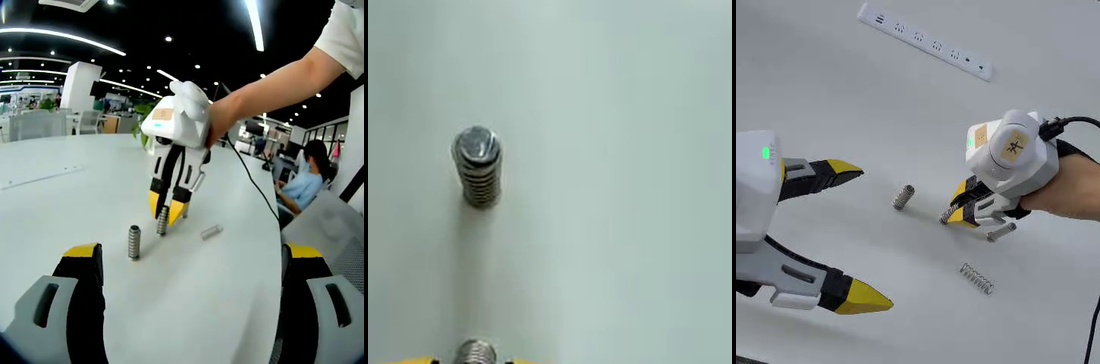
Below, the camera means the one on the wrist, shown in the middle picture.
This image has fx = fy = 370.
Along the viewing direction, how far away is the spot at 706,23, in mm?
221 mm
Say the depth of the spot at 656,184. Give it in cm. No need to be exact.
18 cm
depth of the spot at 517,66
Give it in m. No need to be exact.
0.19 m
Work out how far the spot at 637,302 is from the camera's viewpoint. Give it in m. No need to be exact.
0.16 m
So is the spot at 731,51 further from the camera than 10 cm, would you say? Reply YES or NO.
YES
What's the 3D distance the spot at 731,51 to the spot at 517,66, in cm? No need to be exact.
15 cm
